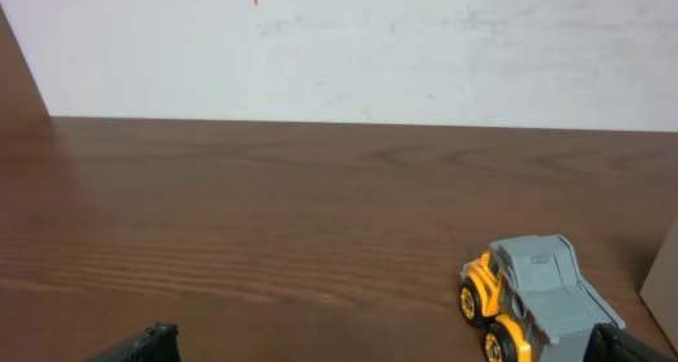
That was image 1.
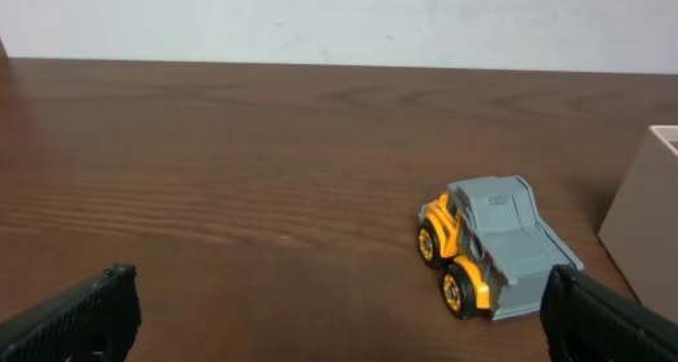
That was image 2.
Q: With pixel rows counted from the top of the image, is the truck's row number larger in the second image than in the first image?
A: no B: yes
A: A
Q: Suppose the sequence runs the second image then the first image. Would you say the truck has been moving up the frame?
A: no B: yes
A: A
